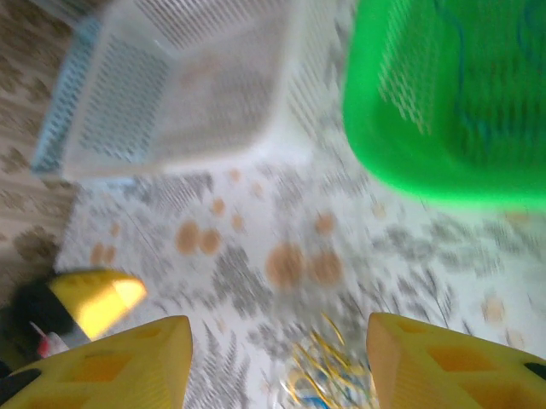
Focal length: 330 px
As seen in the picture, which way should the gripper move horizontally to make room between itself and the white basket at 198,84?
right
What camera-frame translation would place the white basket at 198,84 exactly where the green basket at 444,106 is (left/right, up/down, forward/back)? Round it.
0.23 metres right, 0.09 metres down, 0.21 metres back
